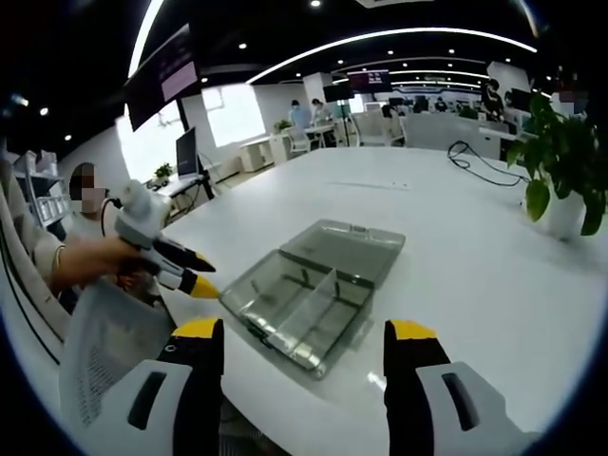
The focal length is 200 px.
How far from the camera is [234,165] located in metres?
4.733

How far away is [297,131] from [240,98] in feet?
8.603

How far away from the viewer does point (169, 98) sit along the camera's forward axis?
605mm

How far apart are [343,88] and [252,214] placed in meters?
3.608

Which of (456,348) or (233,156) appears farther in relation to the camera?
(233,156)

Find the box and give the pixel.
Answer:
[295, 303]

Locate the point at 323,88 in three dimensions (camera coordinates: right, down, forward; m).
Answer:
(0.361, -2.756, 3.129)

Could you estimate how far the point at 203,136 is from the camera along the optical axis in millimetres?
4045

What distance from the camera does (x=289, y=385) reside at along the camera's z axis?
0.541ft

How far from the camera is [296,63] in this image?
155.06 inches

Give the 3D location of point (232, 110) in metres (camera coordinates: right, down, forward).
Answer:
(-1.900, -3.203, 4.337)

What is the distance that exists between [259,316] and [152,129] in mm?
4961

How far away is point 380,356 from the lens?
0.170 meters

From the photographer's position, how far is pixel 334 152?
3.524 feet

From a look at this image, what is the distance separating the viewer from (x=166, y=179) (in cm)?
247.9

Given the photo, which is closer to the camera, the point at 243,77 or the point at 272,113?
the point at 243,77

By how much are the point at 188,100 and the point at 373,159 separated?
5.091 metres

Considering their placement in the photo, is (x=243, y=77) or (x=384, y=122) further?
(x=243, y=77)
